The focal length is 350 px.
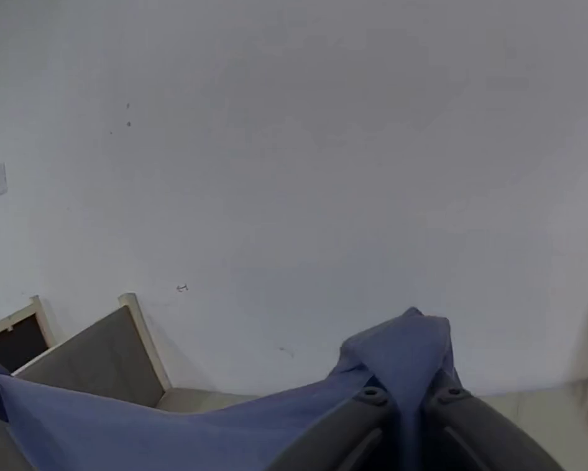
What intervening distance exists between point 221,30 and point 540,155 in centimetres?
89.9

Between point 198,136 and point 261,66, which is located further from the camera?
point 198,136

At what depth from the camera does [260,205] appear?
95.5 centimetres

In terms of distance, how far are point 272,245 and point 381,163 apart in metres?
0.37

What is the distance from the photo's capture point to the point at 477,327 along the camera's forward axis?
31.36 inches

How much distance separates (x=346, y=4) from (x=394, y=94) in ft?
0.87

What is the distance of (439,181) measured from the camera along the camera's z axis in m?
0.75

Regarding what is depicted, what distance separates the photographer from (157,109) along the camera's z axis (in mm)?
1033

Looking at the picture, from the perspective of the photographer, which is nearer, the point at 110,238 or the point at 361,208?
the point at 361,208

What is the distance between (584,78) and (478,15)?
0.953 feet

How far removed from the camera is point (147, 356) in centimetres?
124.9

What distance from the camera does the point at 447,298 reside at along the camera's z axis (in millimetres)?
811

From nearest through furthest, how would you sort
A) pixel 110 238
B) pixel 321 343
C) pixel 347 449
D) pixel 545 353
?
1. pixel 347 449
2. pixel 545 353
3. pixel 321 343
4. pixel 110 238

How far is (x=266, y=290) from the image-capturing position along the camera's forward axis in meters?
1.01

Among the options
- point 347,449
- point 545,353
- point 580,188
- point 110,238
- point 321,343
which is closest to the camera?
point 347,449

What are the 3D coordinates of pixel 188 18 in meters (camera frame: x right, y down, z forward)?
(-0.359, -0.624, 0.926)

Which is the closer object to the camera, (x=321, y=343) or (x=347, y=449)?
(x=347, y=449)

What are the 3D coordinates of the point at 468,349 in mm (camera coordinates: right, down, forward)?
(444, 310, 820)

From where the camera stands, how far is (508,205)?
699 mm

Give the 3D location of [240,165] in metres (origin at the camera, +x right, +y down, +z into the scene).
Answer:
(-0.150, -0.184, 0.953)

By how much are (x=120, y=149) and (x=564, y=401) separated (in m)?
1.55

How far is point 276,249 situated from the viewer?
3.172ft

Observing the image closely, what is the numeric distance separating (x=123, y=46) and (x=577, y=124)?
1386 millimetres
